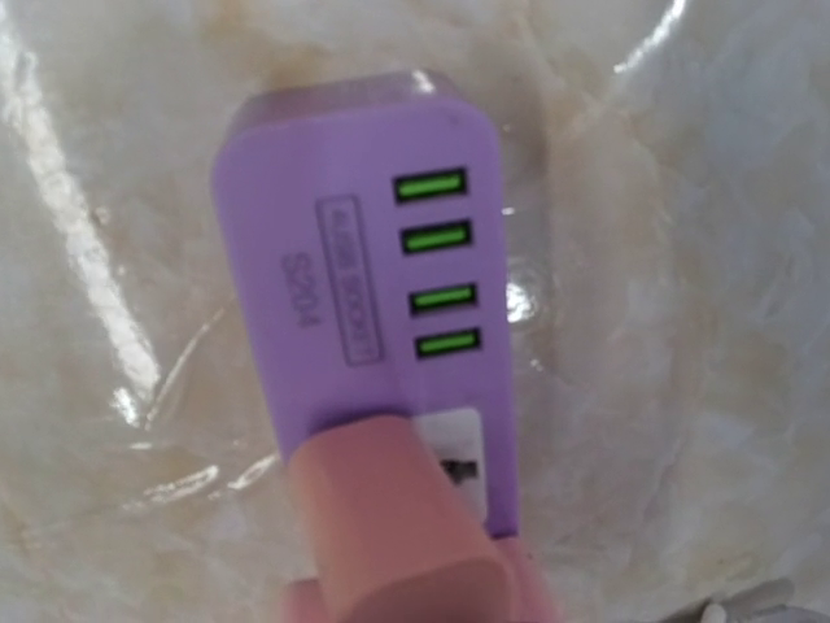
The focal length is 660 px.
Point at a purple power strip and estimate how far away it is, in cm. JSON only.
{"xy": [358, 187], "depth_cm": 10.8}
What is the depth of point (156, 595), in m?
0.186
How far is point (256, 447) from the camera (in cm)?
16.5
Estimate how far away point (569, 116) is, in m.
0.138
